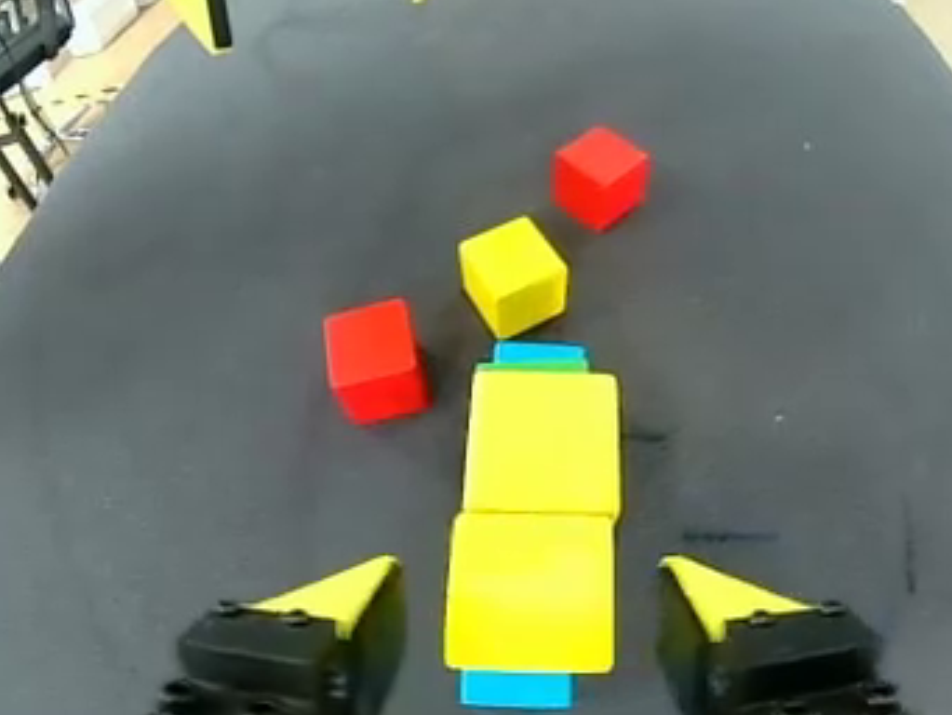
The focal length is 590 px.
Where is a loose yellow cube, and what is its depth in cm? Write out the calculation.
Location: (509, 275)
Endpoints: (491, 229), (539, 324)
Span in pixels = sqrt((539 - 491)**2 + (324 - 229)**2) = 106 px
Real span ~ 4.0 cm
Depth = focal length * real span / span in pixels = 590 * 4.0 / 106 = 22.3 cm
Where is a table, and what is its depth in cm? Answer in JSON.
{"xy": [866, 263], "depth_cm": 25.2}
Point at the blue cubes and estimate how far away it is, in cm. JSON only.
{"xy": [515, 688], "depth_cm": 14.3}
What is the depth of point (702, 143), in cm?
29.2
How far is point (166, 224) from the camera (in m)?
0.27
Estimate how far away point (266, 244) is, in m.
0.26
